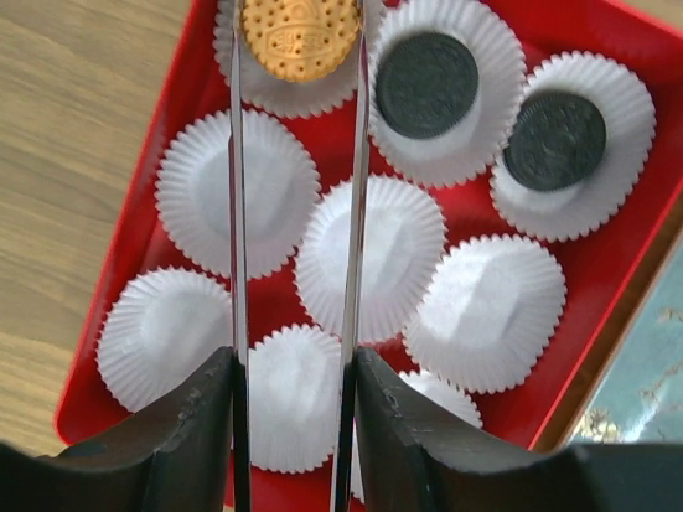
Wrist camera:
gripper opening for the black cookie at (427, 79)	5 cm.
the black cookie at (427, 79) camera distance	22 cm.
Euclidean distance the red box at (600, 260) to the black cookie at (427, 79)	11 cm.
